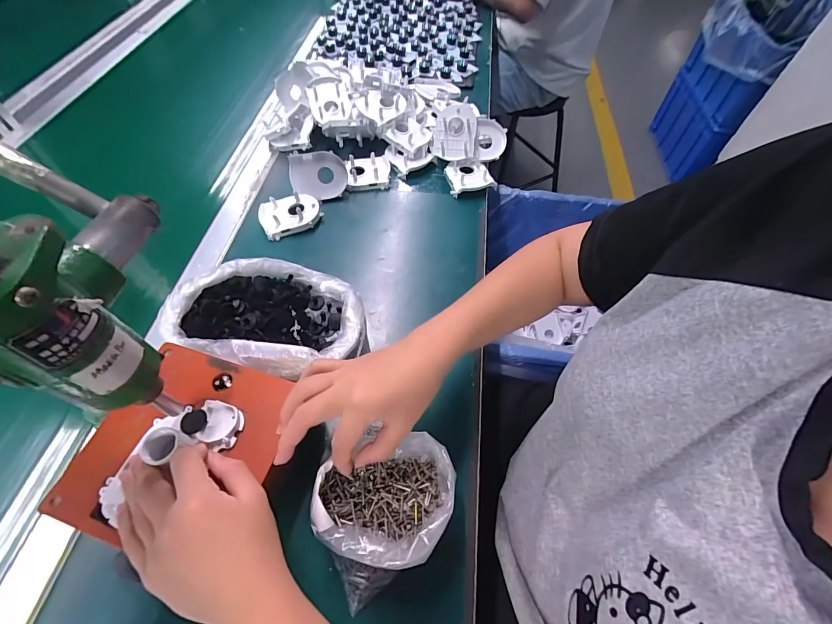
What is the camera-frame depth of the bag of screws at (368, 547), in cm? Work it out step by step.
Opposite edges: (314, 535), (455, 471)
Real size across the view ≈ 13.3 cm
Size in pixels = sqrt((455 - 314)^2 + (535 - 471)^2) = 155 px
Focal length ≈ 370 px
Distance from the camera = focal length * real size / size in pixels = 370 * 13.3 / 155 = 31.7 cm
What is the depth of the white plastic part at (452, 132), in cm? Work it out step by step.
Opposite edges: (455, 102), (455, 161)
Real size across the view ≈ 9.2 cm
Size in pixels = 161 - 102 = 59 px
Distance from the camera = focal length * real size / size in pixels = 370 * 9.2 / 59 = 57.7 cm
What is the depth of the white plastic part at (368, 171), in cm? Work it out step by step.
Opposite edges: (345, 169), (391, 169)
Real size across the view ≈ 7.1 cm
Size in pixels = 391 - 345 = 46 px
Distance from the camera = focal length * real size / size in pixels = 370 * 7.1 / 46 = 57.1 cm
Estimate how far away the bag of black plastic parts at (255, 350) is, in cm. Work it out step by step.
Opposite edges: (169, 296), (361, 354)
Real size across the view ≈ 22.6 cm
Size in pixels = sqrt((361 - 169)^2 + (354 - 296)^2) = 201 px
Distance from the camera = focal length * real size / size in pixels = 370 * 22.6 / 201 = 41.6 cm
